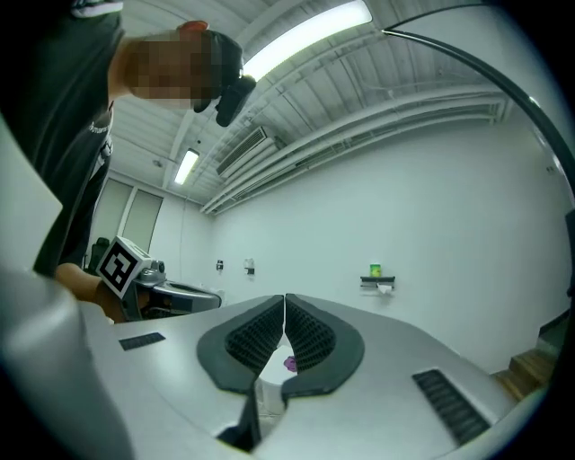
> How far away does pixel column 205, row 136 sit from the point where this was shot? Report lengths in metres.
I'd say 1.8 metres.
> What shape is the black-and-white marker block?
Cube
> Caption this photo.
Gripper camera view of a person in a white room
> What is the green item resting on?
A small wall shelf
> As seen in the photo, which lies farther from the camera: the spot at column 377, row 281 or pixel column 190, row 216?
Pixel column 190, row 216 is the farther one.
